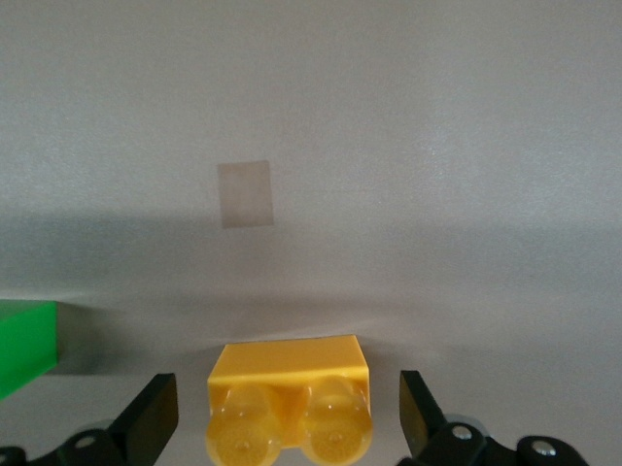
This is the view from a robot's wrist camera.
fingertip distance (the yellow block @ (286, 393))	2.1 cm
